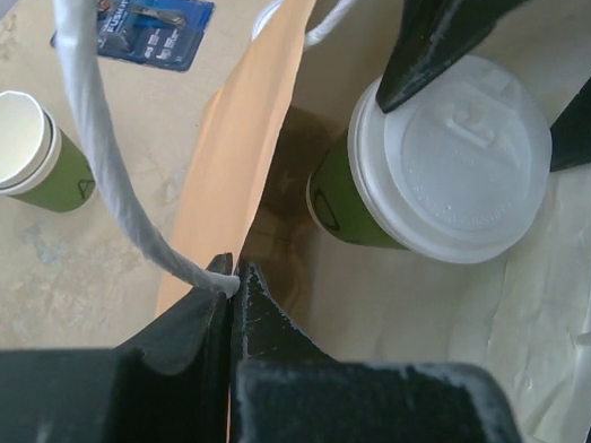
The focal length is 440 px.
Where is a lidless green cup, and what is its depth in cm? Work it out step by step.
Location: (8, 148)
Endpoints: (12, 197), (39, 106)
Span in pixels = √((39 − 12)² + (197 − 106)²) = 95 px
True span ≈ 8.2 cm
Depth = focal length × true span / span in pixels = 440 × 8.2 / 95 = 38.0 cm
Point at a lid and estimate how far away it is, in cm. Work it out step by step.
Location: (450, 168)
Endpoints: (359, 192), (550, 136)
Span in pixels = √((550 − 359)² + (192 − 136)²) = 199 px
True span ≈ 8.5 cm
Depth = focal length × true span / span in pixels = 440 × 8.5 / 199 = 18.8 cm
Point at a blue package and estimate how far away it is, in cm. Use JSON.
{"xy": [156, 29], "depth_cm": 53.9}
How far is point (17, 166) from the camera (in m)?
0.360
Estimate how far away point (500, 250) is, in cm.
17.9
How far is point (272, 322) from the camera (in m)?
0.089
